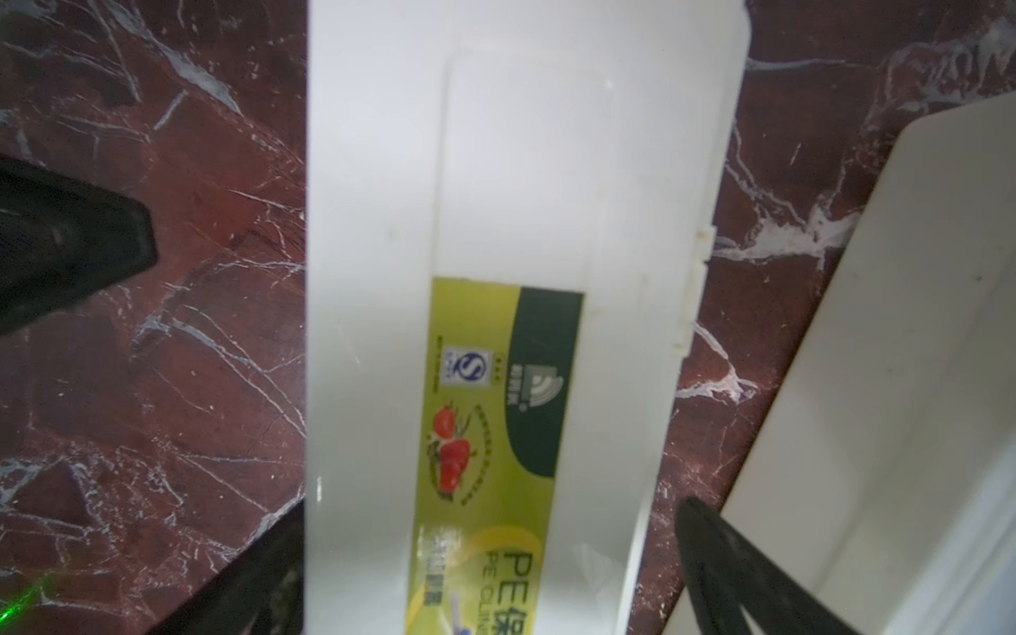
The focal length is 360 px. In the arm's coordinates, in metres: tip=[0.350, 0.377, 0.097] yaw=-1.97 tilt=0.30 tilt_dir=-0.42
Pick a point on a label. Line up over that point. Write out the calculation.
Label: pixel (502, 334)
Going straight down, the gripper lands at: (501, 516)
Offset right in the picture ≈ 0.000 m
Offset up in the picture ≈ 0.051 m
Picture right, in the arm's axes = (cos(yaw), sin(yaw)) = (cos(-1.97), sin(-1.97)) = (-0.389, -0.921)
Picture up, in the arm's axes = (-sin(yaw), cos(yaw)) = (0.921, -0.389)
Move = offset right × picture right + offset up × picture up = 0.000 × (-0.389, -0.921) + 0.051 × (0.921, -0.389) = (0.047, -0.020) m
Goal = tip + move = (0.350, 0.377) + (0.047, -0.020) = (0.397, 0.357) m
Length of the move = √(0.047² + (-0.020)²) = 0.051 m
Lined up already (within 0.02 m)? 0.051 ≥ 0.02, so no
